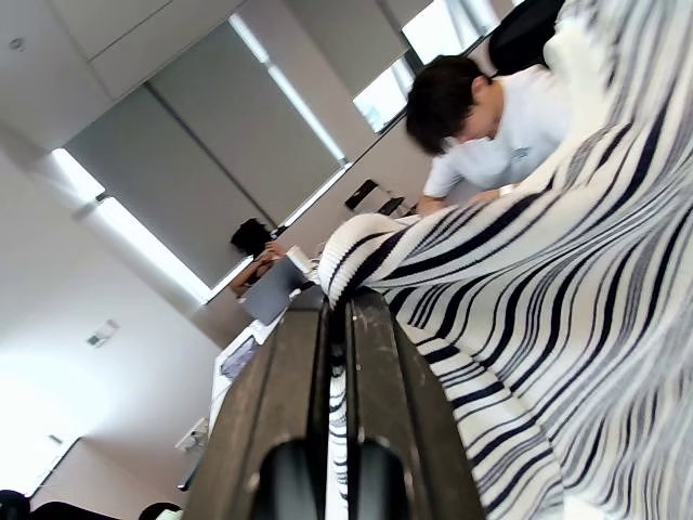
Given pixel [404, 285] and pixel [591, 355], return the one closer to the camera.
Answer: pixel [404, 285]
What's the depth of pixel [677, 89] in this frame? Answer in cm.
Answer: 11.6
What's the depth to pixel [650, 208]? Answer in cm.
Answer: 11.3
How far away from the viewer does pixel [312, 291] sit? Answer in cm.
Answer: 8.4
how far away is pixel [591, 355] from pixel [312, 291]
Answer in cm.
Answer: 11.5
